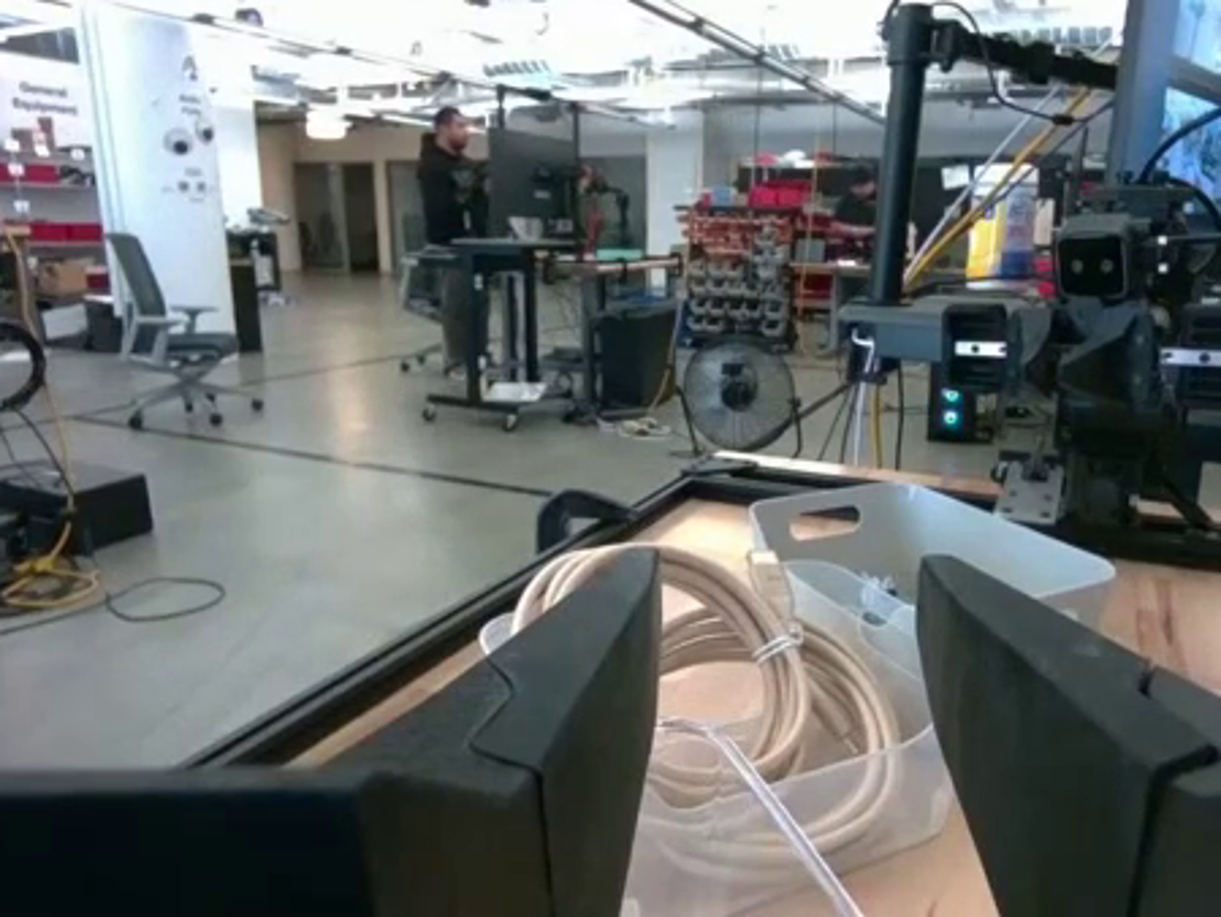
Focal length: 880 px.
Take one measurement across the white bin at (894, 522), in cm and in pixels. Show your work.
True span ~ 20.6 cm
Edge pixels: (773, 499), (1102, 604)
Span in pixels = sqrt((1102 - 773)**2 + (604 - 499)**2) = 345 px
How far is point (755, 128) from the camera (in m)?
5.099
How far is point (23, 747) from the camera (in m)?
1.866
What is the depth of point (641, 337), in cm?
437.2
